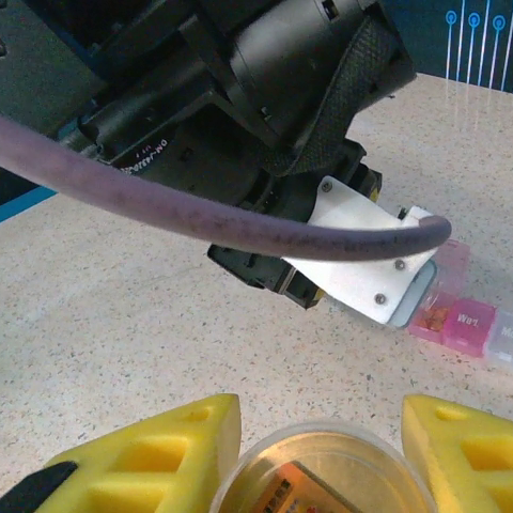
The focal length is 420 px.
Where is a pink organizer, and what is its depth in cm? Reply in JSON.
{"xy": [470, 317], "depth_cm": 30.3}
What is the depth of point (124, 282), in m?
0.432
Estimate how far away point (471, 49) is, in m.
0.585
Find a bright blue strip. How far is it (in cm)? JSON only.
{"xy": [39, 195], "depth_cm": 62.6}
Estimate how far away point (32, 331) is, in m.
0.404
